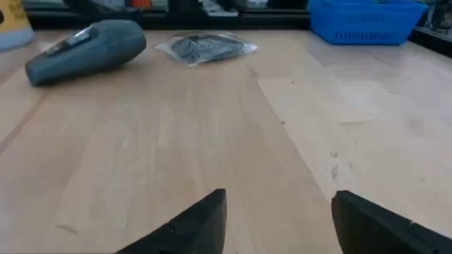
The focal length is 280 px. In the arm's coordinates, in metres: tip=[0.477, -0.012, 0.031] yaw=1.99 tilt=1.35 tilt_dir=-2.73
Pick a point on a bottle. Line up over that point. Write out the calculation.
Bottle: at (7, 29)
Where the gripper would land: (272, 249)
Gap right in the picture ≈ -0.287 m
Gap up in the picture ≈ 0.255 m
Picture right, in the arm's axes = (cos(yaw), sin(yaw)) = (cos(1.99), sin(1.99)) = (-0.407, 0.913)
Picture up, in the arm's axes = (-sin(yaw), cos(yaw)) = (-0.913, -0.407)
Move = gap right × picture right + gap up × picture up = -0.287 × (-0.407, 0.913) + 0.255 × (-0.913, -0.407) = (-0.116, -0.366) m
Goal = tip + move = (0.477, -0.012) + (-0.116, -0.366) = (0.361, -0.378) m
Distance to move = √((-0.116)² + (-0.366)²) = 0.384 m
Lined up before the move (within 0.02 m)? 0.384 ≥ 0.02, so no
